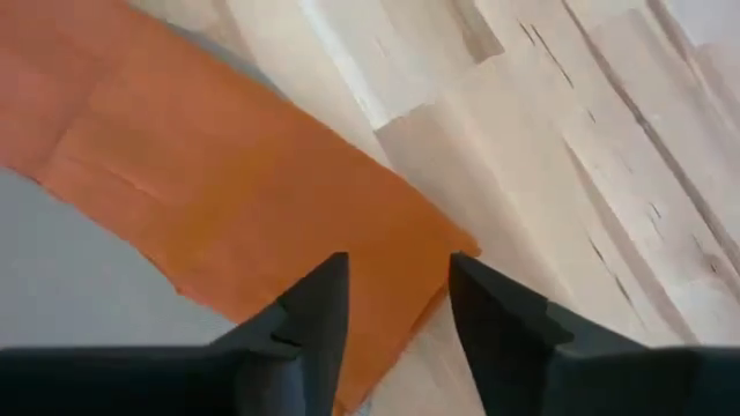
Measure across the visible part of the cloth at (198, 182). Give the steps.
True span ≈ 11.6 cm
Edges: (145, 255), (267, 88)
Span in pixels = √((267 − 145)² + (255 − 88)²) = 207 px
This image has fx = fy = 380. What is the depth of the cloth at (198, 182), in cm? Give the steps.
Distance from the camera = focal length × true span / span in pixels = 380 × 11.6 / 207 = 21.3 cm
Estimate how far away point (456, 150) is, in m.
0.209
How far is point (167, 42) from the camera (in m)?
0.221
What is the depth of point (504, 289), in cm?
8.0
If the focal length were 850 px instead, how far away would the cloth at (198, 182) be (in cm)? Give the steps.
Distance from the camera = focal length × true span / span in pixels = 850 × 11.6 / 207 = 47.6 cm
